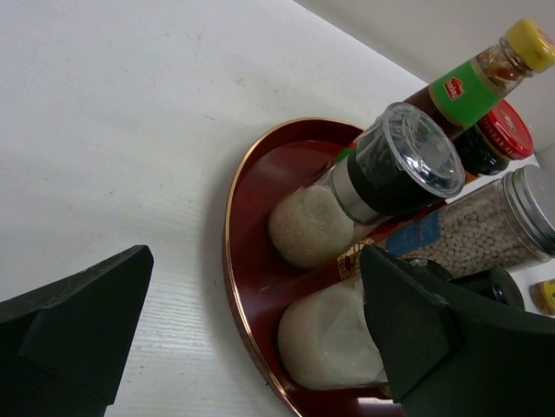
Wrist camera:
Say the depth of the silver-lidded jar at (493, 222). Give it in meters. Just the number. 0.222
Which would the camera see as farther away: point (428, 326) or point (295, 378)? point (295, 378)
What's the depth of the grinder at (332, 337) in this frame? Give it in meters. Just the number. 0.212
Which is at less depth: point (293, 75) or point (390, 266)? point (390, 266)
am i right that point (33, 152) is further from camera than point (271, 45)
(yes/no) No
How far is point (425, 255) from where the picture was taken? Give it in meters. Just the number. 0.259
